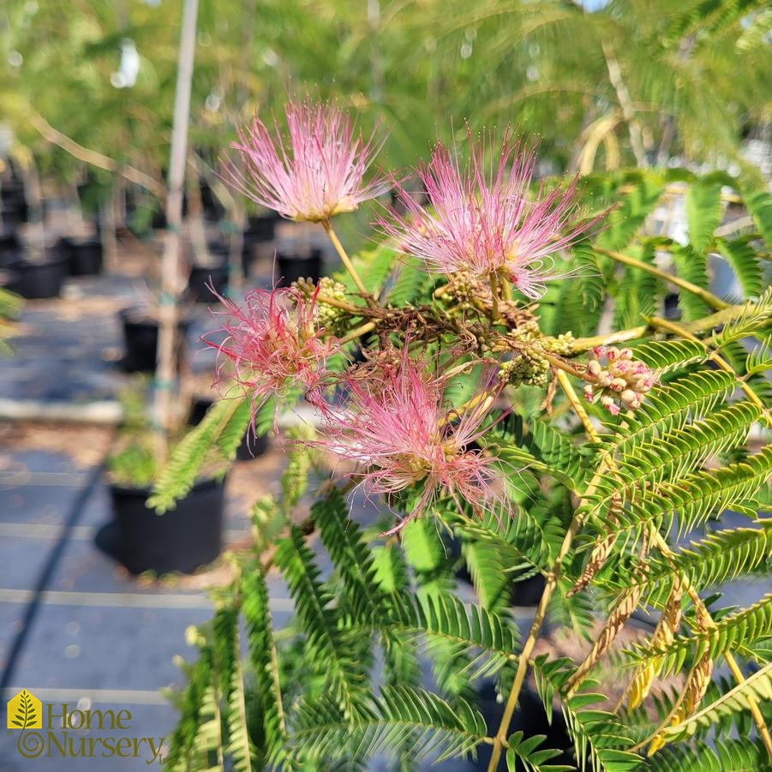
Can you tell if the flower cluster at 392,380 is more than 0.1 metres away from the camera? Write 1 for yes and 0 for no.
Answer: 1
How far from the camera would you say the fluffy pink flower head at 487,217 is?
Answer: 0.296 metres
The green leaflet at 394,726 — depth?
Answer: 0.306 metres
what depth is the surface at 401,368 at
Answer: 0.291 metres
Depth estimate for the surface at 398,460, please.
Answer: 0.293 metres
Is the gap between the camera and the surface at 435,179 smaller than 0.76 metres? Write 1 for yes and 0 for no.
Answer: 1
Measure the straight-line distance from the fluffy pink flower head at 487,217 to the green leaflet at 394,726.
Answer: 0.153 metres
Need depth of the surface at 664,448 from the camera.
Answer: 0.283 metres
